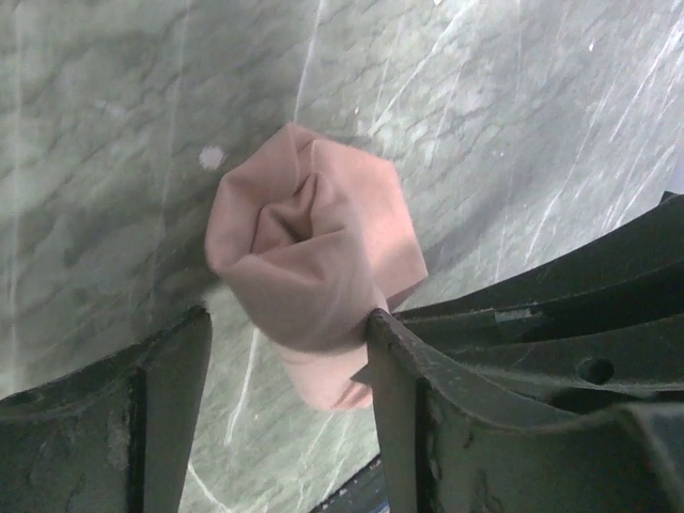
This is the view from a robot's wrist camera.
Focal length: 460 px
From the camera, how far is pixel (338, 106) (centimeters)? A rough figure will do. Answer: 15cm, roughly.
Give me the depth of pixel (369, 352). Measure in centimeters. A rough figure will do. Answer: Estimated at 14cm.
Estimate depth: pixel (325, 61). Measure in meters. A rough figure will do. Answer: Estimated at 0.14m.
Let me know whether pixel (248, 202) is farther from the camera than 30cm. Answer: No
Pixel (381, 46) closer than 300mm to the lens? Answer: Yes
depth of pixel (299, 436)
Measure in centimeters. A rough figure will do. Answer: 22cm, roughly.
